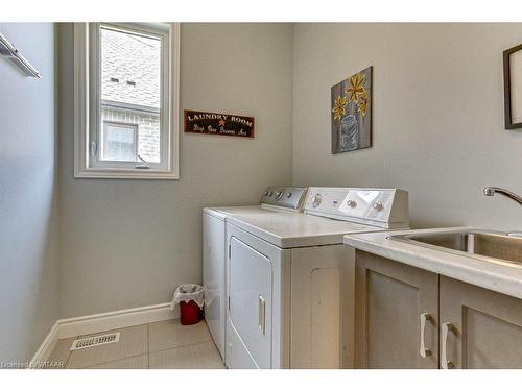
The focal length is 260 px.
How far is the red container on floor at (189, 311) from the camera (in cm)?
211.7
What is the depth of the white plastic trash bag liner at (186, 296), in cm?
212.3
